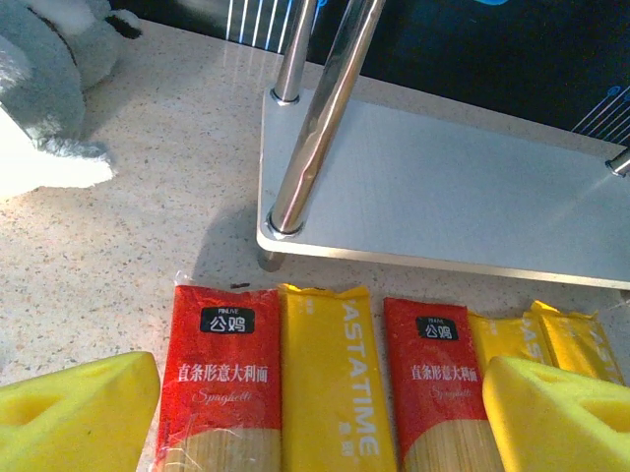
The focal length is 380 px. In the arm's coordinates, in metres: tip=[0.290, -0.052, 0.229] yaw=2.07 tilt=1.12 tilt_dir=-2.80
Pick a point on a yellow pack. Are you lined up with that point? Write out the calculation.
Yellow pack: pixel (336, 427)
Spot straight below the gripper: (226, 456)
Gap right in the image ≈ 0.074 m
Gap up in the image ≈ 0.023 m
Image right, in the arm's axes = (cos(yaw), sin(yaw)) = (cos(2.07), sin(2.07)) = (-0.479, 0.878)
Image up, in the arm's axes = (-sin(yaw), cos(yaw)) = (-0.878, -0.479)
Move = gap right × image right + gap up × image up = 0.074 × (-0.479, 0.878) + 0.023 × (-0.878, -0.479) = (-0.056, 0.054) m
Goal = tip + move = (0.290, -0.052) + (-0.056, 0.054) = (0.234, 0.002) m
Length of the move = √((-0.056)² + 0.054²) = 0.078 m
Lined up (within 0.02 m)? 0.078 ≥ 0.02, so no
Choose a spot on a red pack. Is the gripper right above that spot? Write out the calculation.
Red pack: pixel (220, 408)
Spot straight below the gripper: (226, 456)
Gap right in the image ≈ -0.009 m
Gap up in the image ≈ 0.028 m
Image right, in the arm's axes = (cos(yaw), sin(yaw)) = (cos(2.07), sin(2.07)) = (-0.479, 0.878)
Image up, in the arm's axes = (-sin(yaw), cos(yaw)) = (-0.878, -0.479)
Move = gap right × image right + gap up × image up = -0.009 × (-0.479, 0.878) + 0.028 × (-0.878, -0.479) = (-0.020, -0.021) m
Goal = tip + move = (0.290, -0.052) + (-0.020, -0.021) = (0.270, -0.073) m
Length of the move = √((-0.020)² + (-0.021)²) = 0.029 m
Lined up (within 0.02 m)? 0.029 ≥ 0.02, so no
